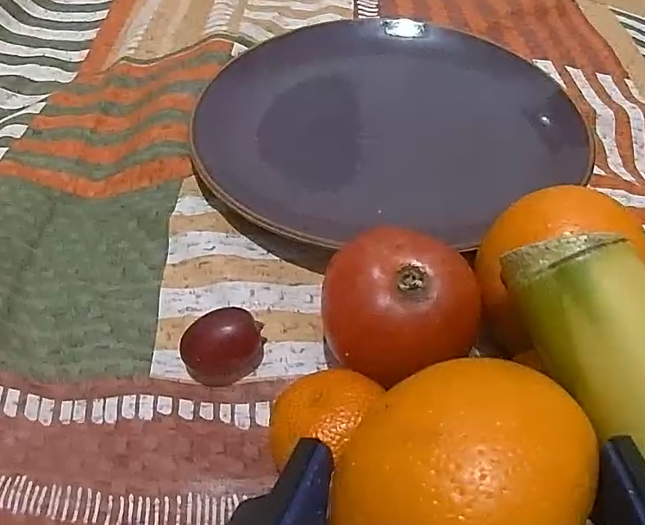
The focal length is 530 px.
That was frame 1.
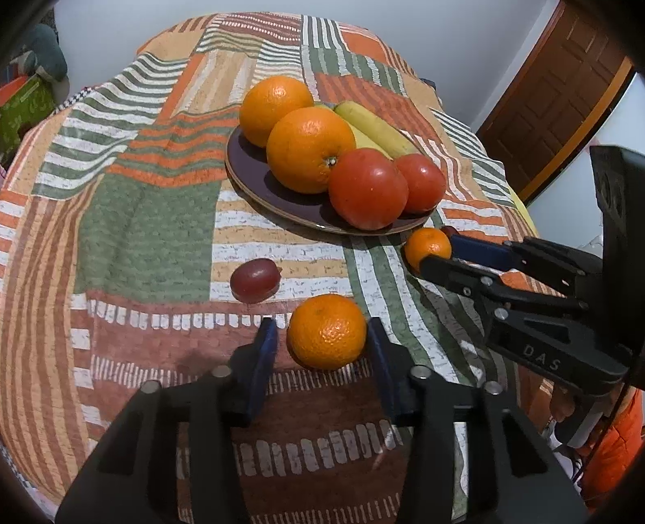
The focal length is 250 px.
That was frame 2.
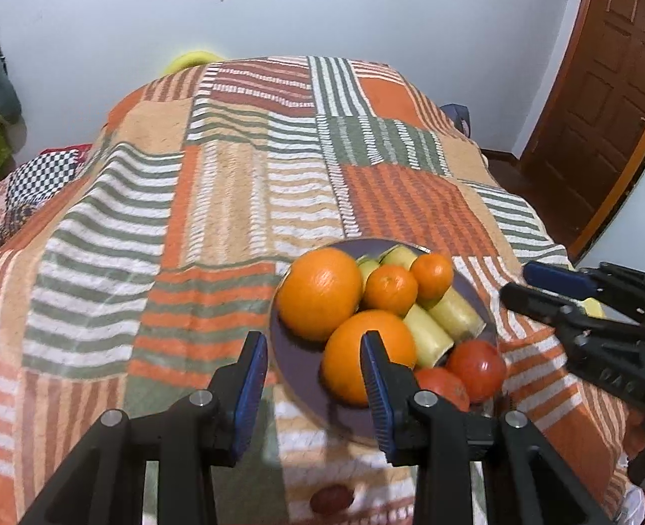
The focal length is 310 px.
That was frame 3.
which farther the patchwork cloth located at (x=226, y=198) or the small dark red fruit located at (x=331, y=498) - the patchwork cloth
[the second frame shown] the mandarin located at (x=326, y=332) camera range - 105 millimetres
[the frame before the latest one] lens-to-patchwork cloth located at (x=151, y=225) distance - 138 millimetres
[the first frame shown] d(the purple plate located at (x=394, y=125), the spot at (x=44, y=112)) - 203 millimetres
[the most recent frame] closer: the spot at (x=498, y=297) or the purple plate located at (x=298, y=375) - the purple plate located at (x=298, y=375)
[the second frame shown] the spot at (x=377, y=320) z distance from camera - 117 millimetres
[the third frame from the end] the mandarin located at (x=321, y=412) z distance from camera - 133 millimetres
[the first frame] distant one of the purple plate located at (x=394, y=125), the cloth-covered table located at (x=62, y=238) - the purple plate
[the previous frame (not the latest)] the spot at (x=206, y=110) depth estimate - 217 millimetres
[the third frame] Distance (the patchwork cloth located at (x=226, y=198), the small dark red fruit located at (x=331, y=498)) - 296 millimetres
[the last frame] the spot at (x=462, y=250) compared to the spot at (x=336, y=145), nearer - the spot at (x=462, y=250)
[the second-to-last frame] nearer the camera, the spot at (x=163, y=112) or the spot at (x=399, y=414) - the spot at (x=399, y=414)
